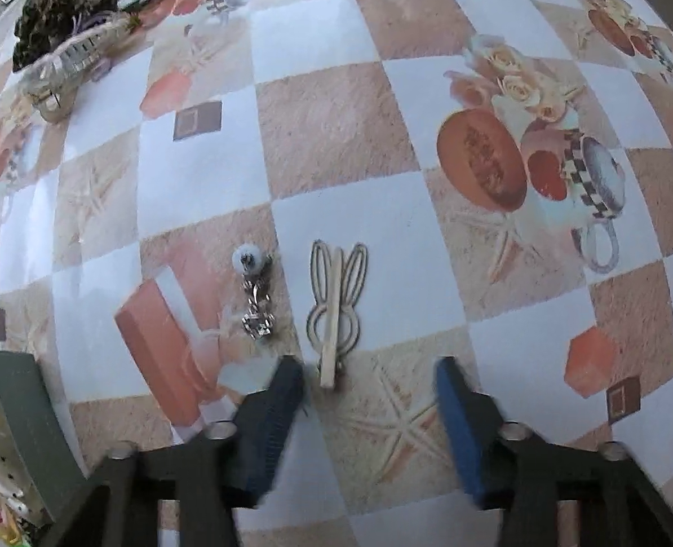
measured depth of the pale rabbit-shaped hair clip @ (335,307) = 130 mm
the silver beaded charm @ (254,292) z distance from camera = 133 mm
depth order the spot at (446,60) vs the spot at (544,264) - farther = The spot at (446,60)
